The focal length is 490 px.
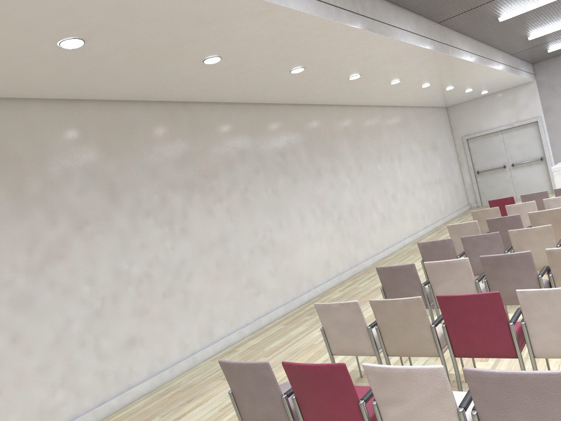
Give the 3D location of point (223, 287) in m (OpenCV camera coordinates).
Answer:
(-0.82, 1.10, 6.96)

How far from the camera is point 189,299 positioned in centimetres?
645

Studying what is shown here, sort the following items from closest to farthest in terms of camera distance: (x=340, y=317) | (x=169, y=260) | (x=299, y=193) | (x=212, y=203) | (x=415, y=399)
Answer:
(x=415, y=399) < (x=340, y=317) < (x=169, y=260) < (x=212, y=203) < (x=299, y=193)

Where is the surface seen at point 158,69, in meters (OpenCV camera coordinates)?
(-1.31, -1.52, 5.24)

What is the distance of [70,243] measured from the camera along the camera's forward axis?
17.4 feet

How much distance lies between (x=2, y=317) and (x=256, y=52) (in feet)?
12.3

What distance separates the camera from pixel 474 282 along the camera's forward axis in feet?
15.3

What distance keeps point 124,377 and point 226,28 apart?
3945 millimetres

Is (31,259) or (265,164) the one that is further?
(265,164)

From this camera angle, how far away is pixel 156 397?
5.46 metres

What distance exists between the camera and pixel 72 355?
5.10 meters

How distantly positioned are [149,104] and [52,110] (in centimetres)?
137

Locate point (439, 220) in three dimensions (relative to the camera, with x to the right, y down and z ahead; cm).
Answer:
(460, 27, 1409)

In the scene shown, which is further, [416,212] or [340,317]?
[416,212]

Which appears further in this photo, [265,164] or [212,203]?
[265,164]

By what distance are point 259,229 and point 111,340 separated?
9.97 ft

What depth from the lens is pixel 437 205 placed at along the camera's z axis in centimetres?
1419

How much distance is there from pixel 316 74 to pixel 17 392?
545 cm

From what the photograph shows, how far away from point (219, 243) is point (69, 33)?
380 centimetres

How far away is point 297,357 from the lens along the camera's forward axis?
567cm

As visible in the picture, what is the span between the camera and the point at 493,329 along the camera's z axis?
11.2 ft

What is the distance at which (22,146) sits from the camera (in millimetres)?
5066

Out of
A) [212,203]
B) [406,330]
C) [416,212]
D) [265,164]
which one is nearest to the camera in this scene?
[406,330]
